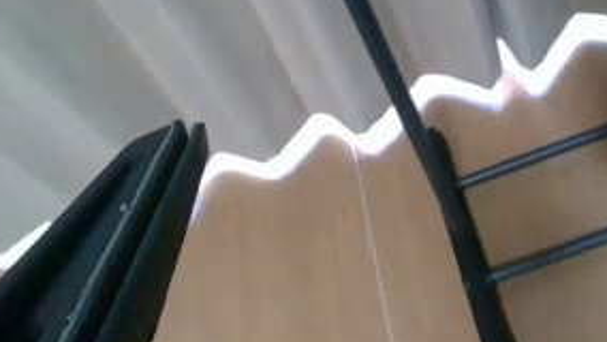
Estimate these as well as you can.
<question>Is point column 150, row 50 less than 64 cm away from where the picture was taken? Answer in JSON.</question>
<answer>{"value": false}</answer>
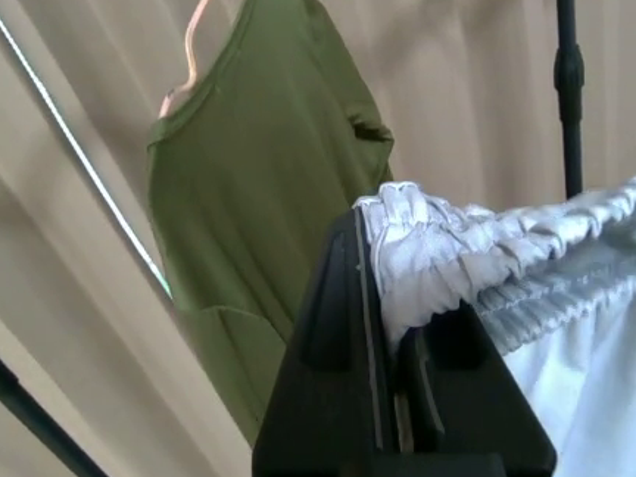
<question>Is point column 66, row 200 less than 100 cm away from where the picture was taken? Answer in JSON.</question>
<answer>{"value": true}</answer>
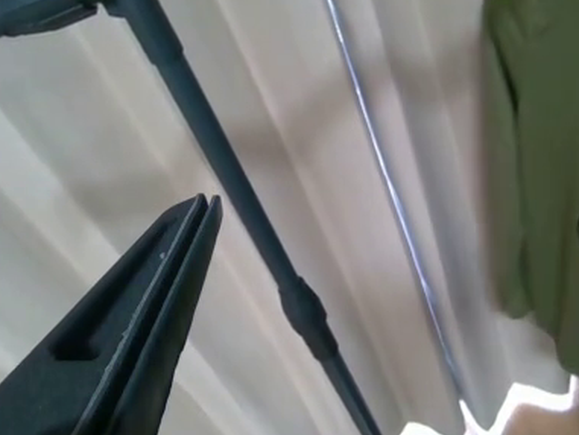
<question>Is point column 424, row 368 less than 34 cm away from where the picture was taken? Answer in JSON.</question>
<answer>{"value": false}</answer>
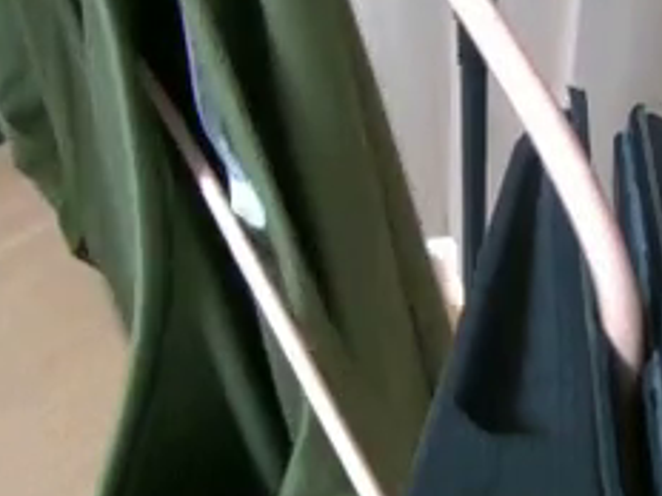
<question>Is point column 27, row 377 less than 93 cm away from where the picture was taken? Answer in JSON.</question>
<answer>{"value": false}</answer>
